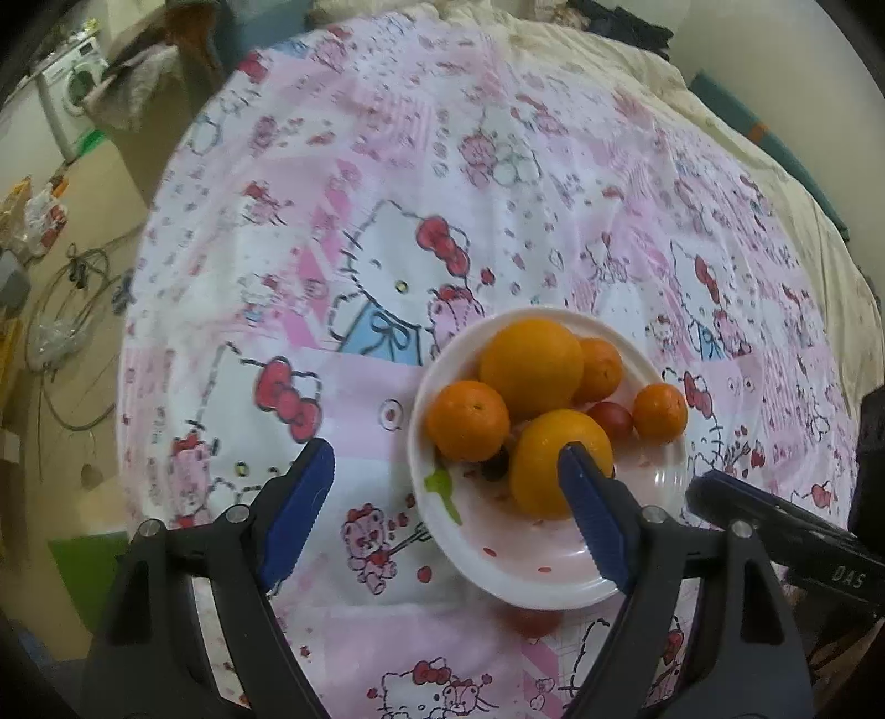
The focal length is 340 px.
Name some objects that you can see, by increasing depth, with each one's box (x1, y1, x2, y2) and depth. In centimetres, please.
- orange fruit: [509, 409, 613, 519]; 15.8 cm
- orange fruit: [425, 380, 510, 462]; 16.2 cm
- white plate: [407, 307, 686, 609]; 16.9 cm
- orange fruit: [479, 317, 584, 419]; 17.5 cm
- orange fruit: [632, 383, 688, 444]; 18.5 cm
- orange fruit: [587, 402, 633, 443]; 20.0 cm
- orange fruit: [575, 337, 623, 404]; 20.5 cm

